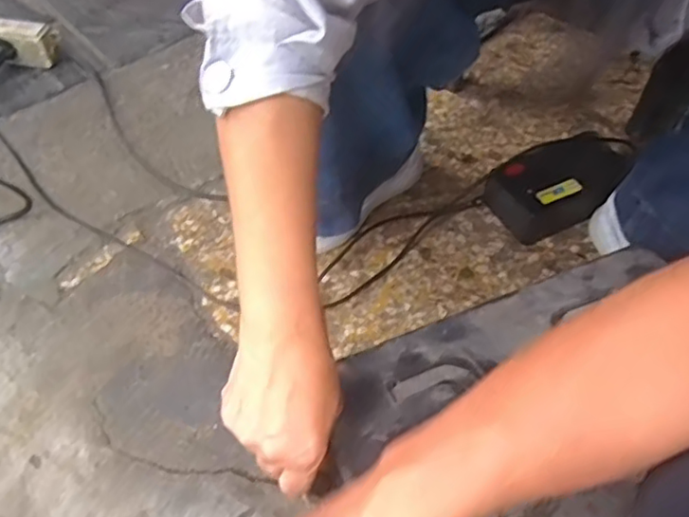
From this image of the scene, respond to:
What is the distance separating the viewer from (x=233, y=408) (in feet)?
1.239

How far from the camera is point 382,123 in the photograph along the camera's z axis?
58.9 centimetres

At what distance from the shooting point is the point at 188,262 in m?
0.753

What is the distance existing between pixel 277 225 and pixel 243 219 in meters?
0.022

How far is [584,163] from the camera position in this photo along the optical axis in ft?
2.528

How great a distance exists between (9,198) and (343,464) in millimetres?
552

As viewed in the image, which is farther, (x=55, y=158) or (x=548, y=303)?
(x=55, y=158)

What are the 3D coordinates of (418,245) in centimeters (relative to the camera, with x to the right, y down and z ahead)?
(9.1, -1.7, 78.1)

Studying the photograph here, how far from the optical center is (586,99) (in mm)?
933

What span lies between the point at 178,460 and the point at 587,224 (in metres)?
0.554

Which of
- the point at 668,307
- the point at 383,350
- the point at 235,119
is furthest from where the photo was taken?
the point at 383,350

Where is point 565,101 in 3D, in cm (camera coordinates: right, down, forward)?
(32.3, -23.0, 93.2)

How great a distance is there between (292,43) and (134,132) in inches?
20.58

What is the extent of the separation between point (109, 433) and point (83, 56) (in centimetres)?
50.8

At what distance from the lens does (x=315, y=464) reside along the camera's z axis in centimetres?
37.4

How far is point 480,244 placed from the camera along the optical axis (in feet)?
2.542

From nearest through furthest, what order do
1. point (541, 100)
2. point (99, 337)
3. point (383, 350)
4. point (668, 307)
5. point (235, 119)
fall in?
point (668, 307), point (235, 119), point (383, 350), point (99, 337), point (541, 100)

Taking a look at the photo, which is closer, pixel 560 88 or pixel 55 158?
pixel 55 158

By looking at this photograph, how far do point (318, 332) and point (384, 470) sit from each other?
91 millimetres

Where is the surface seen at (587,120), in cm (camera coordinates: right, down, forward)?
(34.8, -19.9, 91.5)

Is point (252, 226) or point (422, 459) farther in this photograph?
point (252, 226)

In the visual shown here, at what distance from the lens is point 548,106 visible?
931 millimetres

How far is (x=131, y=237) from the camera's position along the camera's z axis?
0.780m
